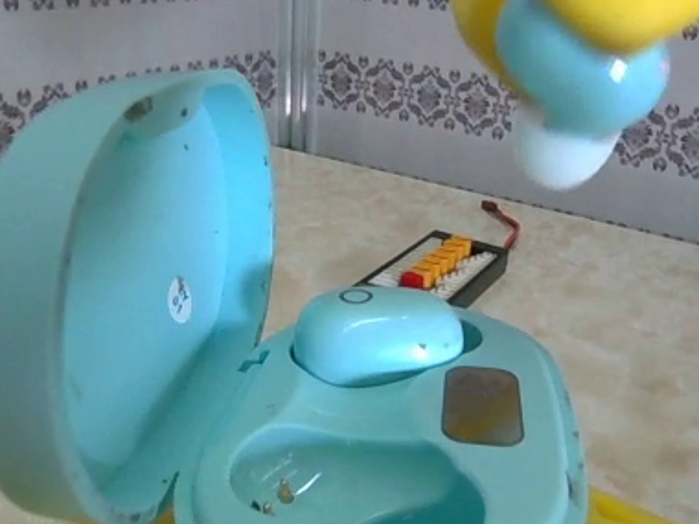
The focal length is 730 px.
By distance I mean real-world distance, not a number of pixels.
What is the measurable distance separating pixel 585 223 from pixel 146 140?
660 millimetres

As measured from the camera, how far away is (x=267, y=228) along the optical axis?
3.99 inches

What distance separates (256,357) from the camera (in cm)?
9.0

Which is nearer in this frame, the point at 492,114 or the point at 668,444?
the point at 668,444

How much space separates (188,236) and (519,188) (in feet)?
2.52

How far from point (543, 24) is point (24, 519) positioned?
0.32m

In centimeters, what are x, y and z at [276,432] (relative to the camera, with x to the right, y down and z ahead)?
(-0.8, 1.8, 7.6)

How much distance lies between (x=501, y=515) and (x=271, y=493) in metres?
0.02

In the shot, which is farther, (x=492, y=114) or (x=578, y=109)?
(x=492, y=114)

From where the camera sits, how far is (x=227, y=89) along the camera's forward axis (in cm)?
8.6

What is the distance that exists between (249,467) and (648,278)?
569 millimetres

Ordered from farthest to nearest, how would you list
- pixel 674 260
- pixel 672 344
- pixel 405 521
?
pixel 674 260
pixel 672 344
pixel 405 521

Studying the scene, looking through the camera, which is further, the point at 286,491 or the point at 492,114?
the point at 492,114

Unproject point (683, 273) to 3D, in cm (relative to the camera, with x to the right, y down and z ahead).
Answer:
(27.9, 0.9, 59.2)

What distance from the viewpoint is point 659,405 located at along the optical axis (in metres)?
0.42

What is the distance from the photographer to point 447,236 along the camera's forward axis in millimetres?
588

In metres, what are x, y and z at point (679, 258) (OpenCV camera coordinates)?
(0.289, -0.003, 0.621)

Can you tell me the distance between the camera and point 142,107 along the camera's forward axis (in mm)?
66

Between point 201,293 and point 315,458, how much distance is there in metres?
0.03

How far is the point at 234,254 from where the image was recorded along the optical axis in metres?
0.10

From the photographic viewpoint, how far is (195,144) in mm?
87

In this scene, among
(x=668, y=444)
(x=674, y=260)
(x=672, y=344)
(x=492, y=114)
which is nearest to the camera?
(x=668, y=444)

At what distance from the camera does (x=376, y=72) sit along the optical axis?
2.854 ft
